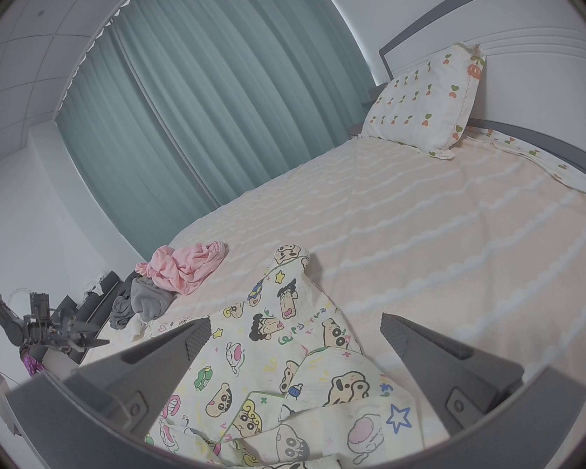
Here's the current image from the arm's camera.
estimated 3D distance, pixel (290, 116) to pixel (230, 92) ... 50.9 cm
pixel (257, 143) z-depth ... 135.1 cm
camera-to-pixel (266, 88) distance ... 111.2 cm
